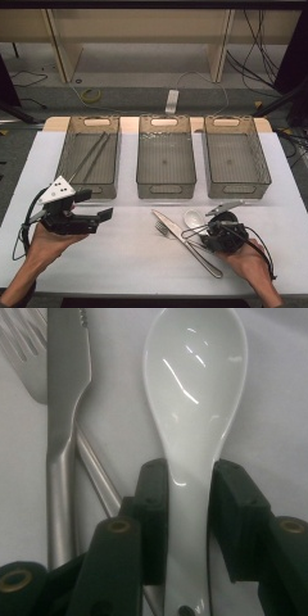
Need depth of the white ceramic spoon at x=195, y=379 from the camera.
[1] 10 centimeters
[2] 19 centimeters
1
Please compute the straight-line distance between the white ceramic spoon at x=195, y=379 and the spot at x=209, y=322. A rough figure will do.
2 centimeters
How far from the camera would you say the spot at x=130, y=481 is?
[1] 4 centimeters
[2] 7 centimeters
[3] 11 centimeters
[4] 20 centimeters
3
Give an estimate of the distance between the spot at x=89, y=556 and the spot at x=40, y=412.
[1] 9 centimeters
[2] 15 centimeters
1
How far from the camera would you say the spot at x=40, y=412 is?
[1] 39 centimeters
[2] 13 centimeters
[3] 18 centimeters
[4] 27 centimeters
2
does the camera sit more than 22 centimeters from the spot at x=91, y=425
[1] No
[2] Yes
1
